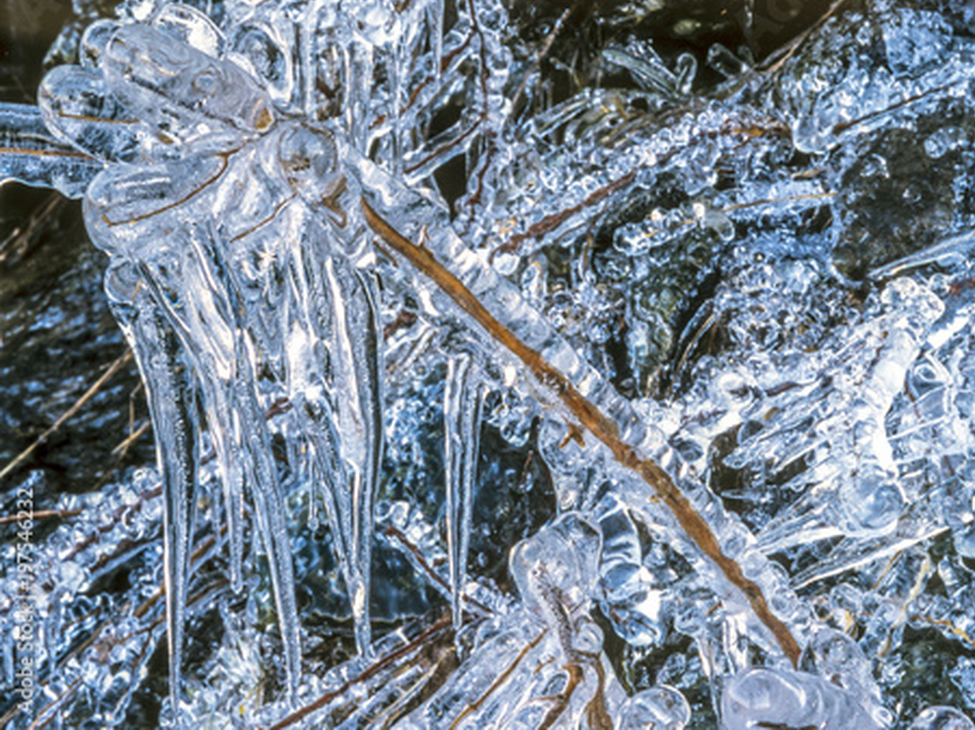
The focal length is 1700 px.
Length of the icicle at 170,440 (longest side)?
14.2 centimetres.
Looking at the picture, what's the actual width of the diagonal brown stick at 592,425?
0.7 centimetres.
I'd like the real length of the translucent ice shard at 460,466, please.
9.8 centimetres.
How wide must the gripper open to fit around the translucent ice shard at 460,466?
1.1 centimetres.
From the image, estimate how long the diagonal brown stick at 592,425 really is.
21.8 centimetres.
